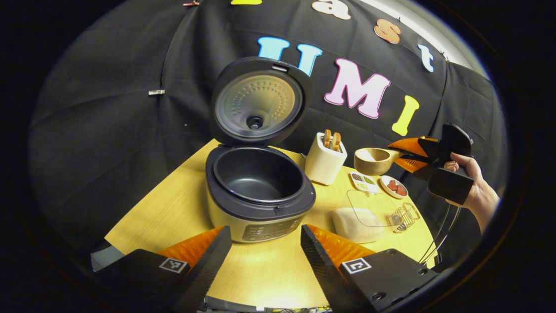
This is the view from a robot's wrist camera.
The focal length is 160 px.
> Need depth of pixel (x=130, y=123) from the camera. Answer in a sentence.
Pixel (x=130, y=123) appears at a camera distance of 20.5 in.
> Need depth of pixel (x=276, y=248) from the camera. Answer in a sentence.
Pixel (x=276, y=248) appears at a camera distance of 13.1 in.
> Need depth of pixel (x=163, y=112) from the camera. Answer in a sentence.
Pixel (x=163, y=112) appears at a camera distance of 27.9 in.
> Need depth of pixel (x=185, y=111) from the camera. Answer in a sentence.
Pixel (x=185, y=111) appears at a camera distance of 29.7 in.
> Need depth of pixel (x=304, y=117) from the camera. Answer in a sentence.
Pixel (x=304, y=117) appears at a camera distance of 31.8 in.
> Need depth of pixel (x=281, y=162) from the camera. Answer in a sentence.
Pixel (x=281, y=162) appears at a camera distance of 17.0 in.
